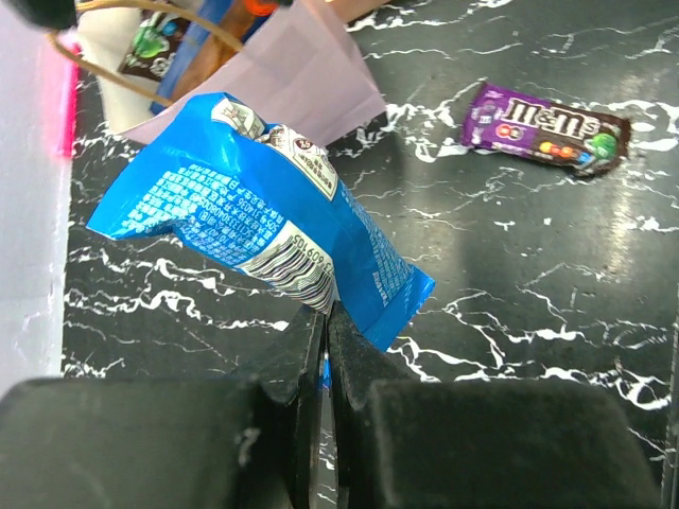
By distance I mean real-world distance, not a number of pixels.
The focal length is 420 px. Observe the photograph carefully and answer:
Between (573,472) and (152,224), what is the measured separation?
88 millimetres

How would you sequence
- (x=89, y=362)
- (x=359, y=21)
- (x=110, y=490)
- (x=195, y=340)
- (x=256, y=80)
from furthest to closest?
(x=89, y=362), (x=195, y=340), (x=359, y=21), (x=256, y=80), (x=110, y=490)

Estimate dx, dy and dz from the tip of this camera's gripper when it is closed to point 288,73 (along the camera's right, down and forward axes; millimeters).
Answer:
(-28, -143, 131)

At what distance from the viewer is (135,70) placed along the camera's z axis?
0.30 m

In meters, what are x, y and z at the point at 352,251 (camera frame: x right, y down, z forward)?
(0.007, -0.002, 0.133)

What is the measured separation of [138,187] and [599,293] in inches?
14.30

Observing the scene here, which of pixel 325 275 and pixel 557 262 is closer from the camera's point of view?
pixel 325 275

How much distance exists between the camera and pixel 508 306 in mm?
366

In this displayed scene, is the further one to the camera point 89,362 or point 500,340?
point 89,362

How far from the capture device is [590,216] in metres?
0.34

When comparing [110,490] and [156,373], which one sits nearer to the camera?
[110,490]

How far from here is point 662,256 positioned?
324 millimetres

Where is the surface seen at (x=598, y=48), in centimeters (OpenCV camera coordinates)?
(22.1, -17.3, 34.0)

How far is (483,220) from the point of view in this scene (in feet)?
1.23

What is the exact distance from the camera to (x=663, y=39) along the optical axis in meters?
0.32

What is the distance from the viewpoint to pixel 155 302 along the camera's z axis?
52.0cm

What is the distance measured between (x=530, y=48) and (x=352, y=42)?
0.522 feet

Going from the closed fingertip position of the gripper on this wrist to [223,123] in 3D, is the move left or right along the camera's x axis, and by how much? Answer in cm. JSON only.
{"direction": "left", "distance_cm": 2.5}

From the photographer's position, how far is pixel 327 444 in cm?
43.0

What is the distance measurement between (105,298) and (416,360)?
1.368 ft

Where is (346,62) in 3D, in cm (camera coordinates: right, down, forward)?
(1.1, -14.4, 30.5)

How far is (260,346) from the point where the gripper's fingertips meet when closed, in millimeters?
332

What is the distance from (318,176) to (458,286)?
297 millimetres

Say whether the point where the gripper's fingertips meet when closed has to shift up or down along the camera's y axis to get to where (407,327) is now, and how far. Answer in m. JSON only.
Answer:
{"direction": "down", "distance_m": 0.048}

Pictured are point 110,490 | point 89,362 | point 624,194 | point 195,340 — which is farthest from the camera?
point 89,362

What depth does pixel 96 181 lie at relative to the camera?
1.843 ft

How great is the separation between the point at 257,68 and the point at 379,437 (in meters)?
0.26
